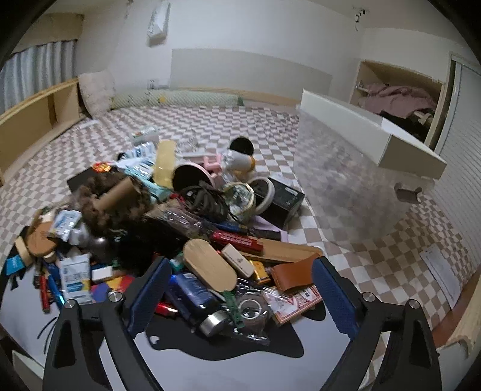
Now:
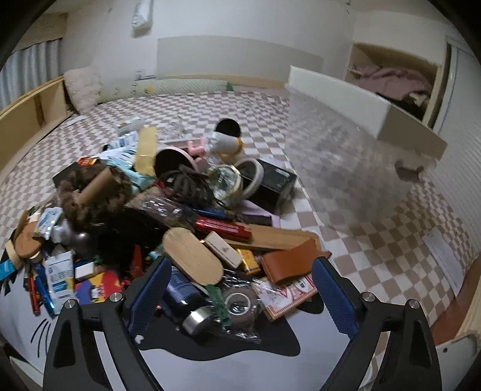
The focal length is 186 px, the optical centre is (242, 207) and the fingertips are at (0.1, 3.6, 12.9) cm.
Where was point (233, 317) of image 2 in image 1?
[246, 320]
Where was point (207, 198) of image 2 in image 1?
[223, 213]
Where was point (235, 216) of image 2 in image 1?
[248, 230]
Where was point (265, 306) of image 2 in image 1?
[274, 311]
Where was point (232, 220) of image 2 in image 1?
[245, 234]
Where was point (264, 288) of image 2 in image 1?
[273, 296]
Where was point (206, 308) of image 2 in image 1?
[221, 312]
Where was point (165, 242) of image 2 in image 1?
[186, 251]
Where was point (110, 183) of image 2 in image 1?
[131, 192]
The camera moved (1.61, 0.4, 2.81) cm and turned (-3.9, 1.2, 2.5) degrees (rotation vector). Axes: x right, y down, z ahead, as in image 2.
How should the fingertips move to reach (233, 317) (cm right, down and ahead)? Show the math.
Same point in image 1: (246, 320)
Lens distortion: too large to triangulate
Depth by eye ≈ 18.0 cm
Right of the camera ≈ -0.9 cm
Down from the camera ≈ 12.2 cm
Offset = (right, down, depth) − fingertips = (-0.9, 12.2, 18.0) − (0.1, 3.6, 12.9) = (-1.0, 8.6, 5.1) cm
Is that point where the fingertips would close? no
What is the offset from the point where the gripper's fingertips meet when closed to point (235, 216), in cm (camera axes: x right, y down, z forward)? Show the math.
Same point in image 1: (248, 230)
Lens distortion: small
Corrected for the turn = (248, 230) rotated by (3.9, -1.2, -2.5) degrees = (245, 217)
Shift in x = 245 − 235 = 10 px
Pixels from centre = 245 − 242 = 3 px
Depth = (focal length × move right − pixels from centre × move ahead) / shift = (186 × 1.61 − 3 × 2.81) / 10 = (299.46 − 8.43) / 10 = 291.03 / 10 = 29.1 cm
Right of the camera = (x − centre x) × depth / focal length = (235 − 242) × 29.1 / 186 = -1.1 cm
Down from the camera = (y − centre y) × depth / focal length = (216 − 207) × 29.1 / 186 = 1.4 cm
Offset = (right, down, depth) − fingertips = (-1.1, 1.4, 29.1) − (0.1, 3.6, 12.9) = (-1.2, -2.2, 16.2) cm
Is that point where the fingertips would close? no
